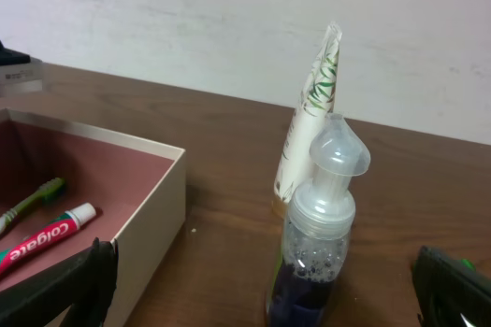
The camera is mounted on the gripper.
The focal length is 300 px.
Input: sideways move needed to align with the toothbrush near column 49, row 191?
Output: 21.7cm to the left
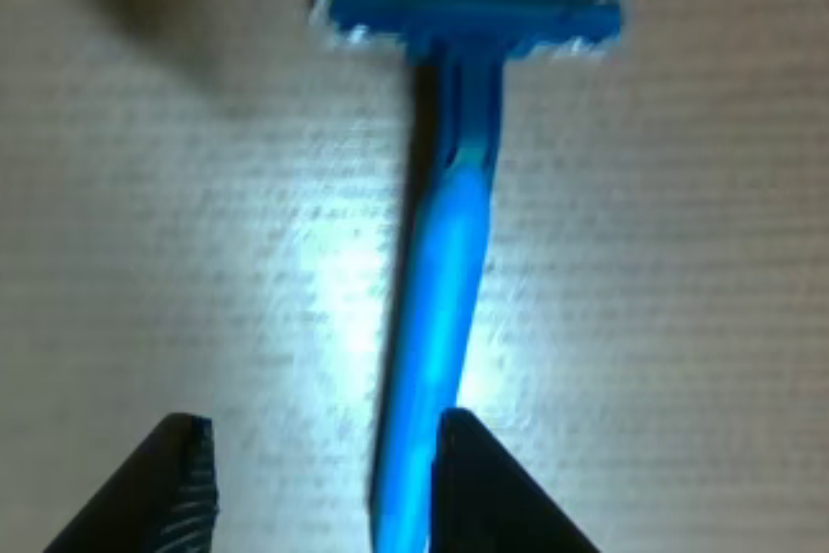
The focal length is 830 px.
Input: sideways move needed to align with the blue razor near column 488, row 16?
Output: 2.7cm to the right
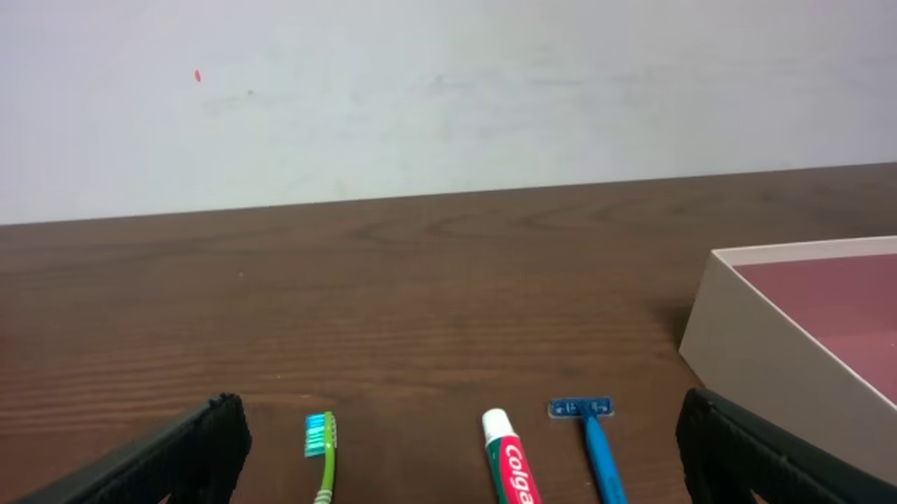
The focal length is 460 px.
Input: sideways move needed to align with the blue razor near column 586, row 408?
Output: 8.7cm to the right
